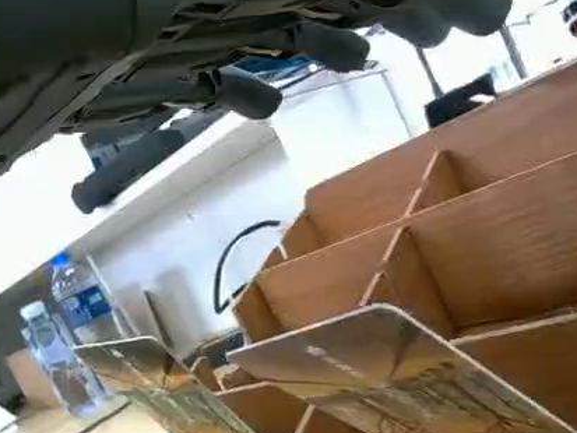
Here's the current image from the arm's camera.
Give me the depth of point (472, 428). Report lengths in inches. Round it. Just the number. 5
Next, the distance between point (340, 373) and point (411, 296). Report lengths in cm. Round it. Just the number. 11
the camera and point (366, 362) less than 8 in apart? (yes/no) Yes.
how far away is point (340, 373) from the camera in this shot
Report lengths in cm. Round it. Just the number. 12
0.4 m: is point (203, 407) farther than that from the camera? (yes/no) No.
